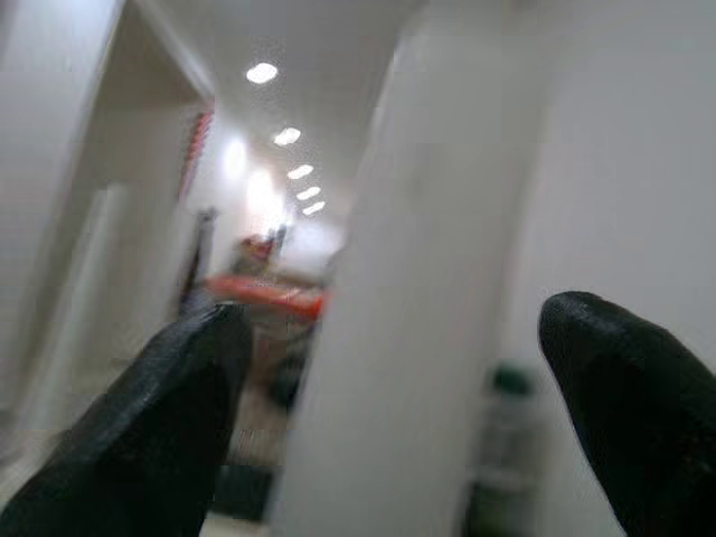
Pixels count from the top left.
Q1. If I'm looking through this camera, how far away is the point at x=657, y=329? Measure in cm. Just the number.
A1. 7.4

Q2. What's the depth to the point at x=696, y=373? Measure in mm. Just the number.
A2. 65

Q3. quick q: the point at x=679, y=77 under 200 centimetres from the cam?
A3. yes

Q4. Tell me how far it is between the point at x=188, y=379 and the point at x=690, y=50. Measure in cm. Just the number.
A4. 102.4

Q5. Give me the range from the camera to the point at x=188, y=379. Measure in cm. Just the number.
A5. 7.0

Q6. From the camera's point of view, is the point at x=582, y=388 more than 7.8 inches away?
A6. no

